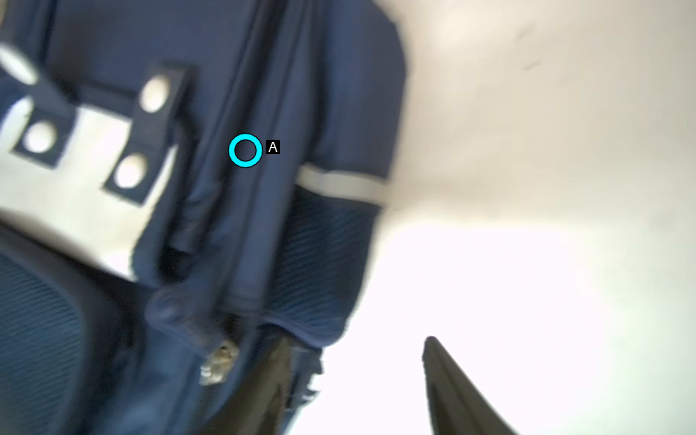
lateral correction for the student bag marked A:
2.0 inches left.
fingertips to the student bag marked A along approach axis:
2.1 inches.
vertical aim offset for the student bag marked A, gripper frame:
2.4 inches up.
